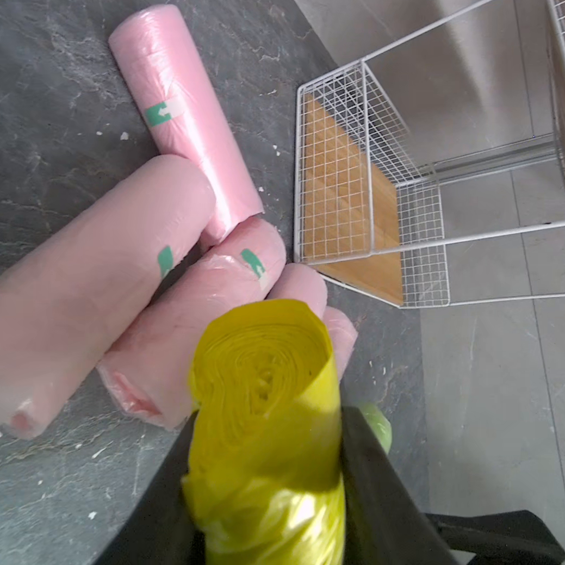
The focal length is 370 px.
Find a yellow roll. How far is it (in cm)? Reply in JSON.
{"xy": [264, 492], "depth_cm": 6.7}
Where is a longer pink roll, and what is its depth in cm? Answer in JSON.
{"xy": [144, 367], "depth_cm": 17.1}
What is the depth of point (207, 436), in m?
0.073
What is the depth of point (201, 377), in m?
0.085
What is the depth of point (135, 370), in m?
0.169
